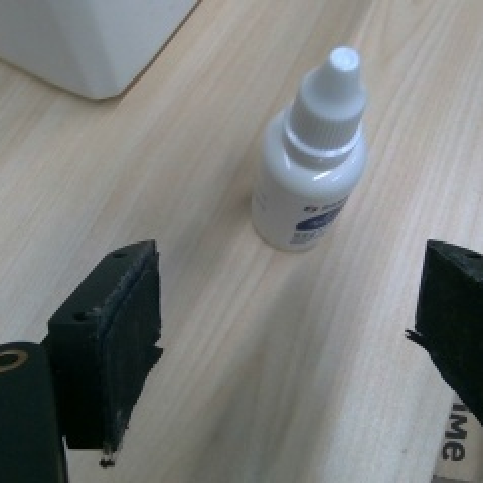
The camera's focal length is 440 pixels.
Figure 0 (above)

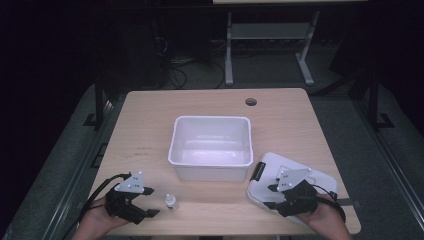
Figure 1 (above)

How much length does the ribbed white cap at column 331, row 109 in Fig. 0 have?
The longest measurement of the ribbed white cap at column 331, row 109 in Fig. 0 is around 1.0 in.
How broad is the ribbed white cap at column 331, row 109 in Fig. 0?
The span of the ribbed white cap at column 331, row 109 in Fig. 0 from edge to edge is 0.6 in.
